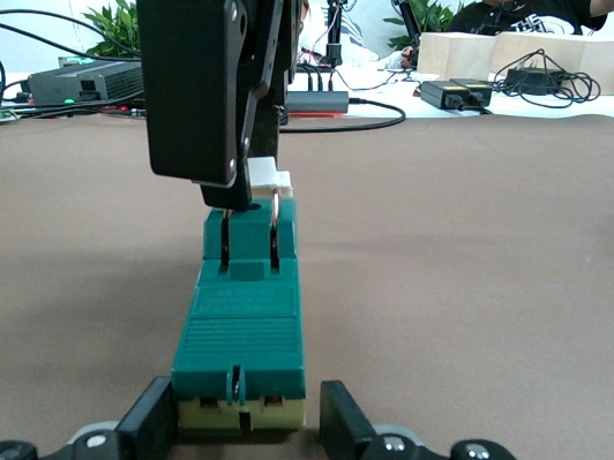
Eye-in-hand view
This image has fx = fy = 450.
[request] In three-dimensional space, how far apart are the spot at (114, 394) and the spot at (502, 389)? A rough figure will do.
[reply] Around 15 centimeters.
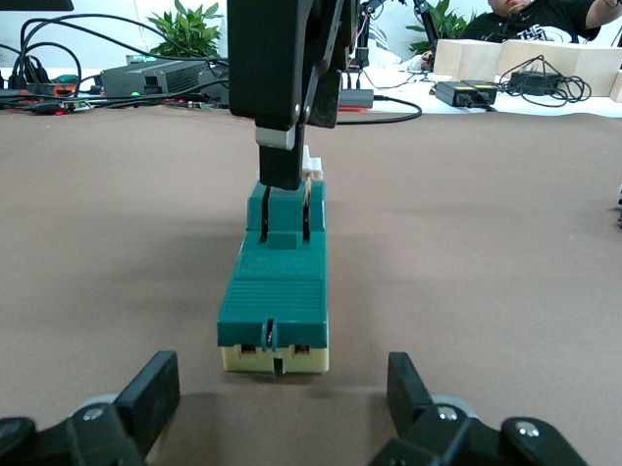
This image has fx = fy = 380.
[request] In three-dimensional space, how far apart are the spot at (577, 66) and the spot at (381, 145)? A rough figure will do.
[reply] Around 60 centimeters.
